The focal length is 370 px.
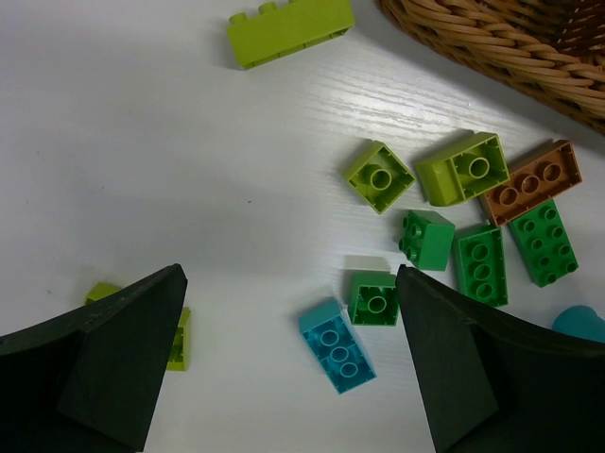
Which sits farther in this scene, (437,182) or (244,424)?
(244,424)

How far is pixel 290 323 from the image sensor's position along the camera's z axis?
0.894 ft

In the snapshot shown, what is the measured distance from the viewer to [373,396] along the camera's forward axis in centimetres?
30.2

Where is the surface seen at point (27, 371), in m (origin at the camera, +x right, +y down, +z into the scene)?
(-0.050, 0.026, 0.065)

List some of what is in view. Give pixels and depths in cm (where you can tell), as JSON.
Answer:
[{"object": "teal brick", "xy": [337, 344], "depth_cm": 26.1}, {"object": "small green brick", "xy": [371, 297], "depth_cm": 24.8}, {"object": "lime brick", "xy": [180, 335]}]

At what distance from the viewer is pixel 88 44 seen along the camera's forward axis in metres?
0.205

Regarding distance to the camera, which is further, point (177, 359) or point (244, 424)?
point (244, 424)

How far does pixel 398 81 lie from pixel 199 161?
13.2 centimetres

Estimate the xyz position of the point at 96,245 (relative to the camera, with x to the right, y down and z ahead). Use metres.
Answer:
(-0.137, 0.013, 0.242)

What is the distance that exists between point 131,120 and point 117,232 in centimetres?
7.3

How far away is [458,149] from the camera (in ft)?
0.739

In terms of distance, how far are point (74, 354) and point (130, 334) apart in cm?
2.6

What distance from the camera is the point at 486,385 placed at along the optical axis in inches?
3.09

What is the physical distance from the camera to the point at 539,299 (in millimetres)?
285

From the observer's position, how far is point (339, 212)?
249 millimetres

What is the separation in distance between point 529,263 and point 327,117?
7.09 inches

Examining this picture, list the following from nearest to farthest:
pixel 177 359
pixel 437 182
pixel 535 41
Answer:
pixel 535 41
pixel 437 182
pixel 177 359

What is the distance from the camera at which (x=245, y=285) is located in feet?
0.852
